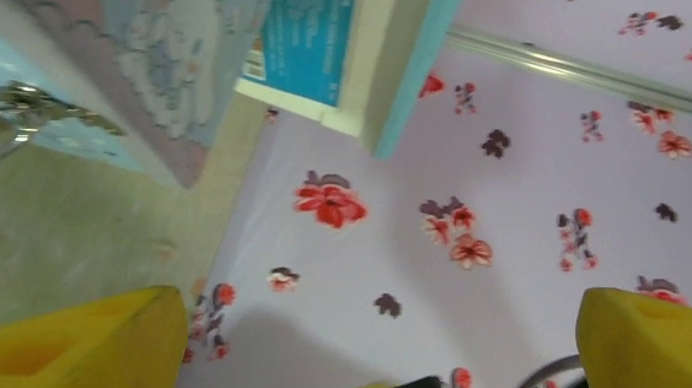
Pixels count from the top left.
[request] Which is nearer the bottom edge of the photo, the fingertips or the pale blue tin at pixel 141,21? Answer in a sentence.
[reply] The fingertips are nearer the bottom of the photo than the pale blue tin at pixel 141,21.
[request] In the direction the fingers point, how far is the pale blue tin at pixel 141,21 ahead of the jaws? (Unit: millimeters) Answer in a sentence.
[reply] Projected onto the approach axis, the distance from the fingertips to the pale blue tin at pixel 141,21 comes to 68 millimeters.
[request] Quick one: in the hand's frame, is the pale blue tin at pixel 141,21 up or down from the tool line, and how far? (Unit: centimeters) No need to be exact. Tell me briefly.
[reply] It's 3 centimeters up in the gripper's frame.
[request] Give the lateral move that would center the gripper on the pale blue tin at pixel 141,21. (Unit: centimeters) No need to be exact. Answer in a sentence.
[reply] For the fingers to line up with the pale blue tin at pixel 141,21, the hand should shift 7 centimeters to the left.
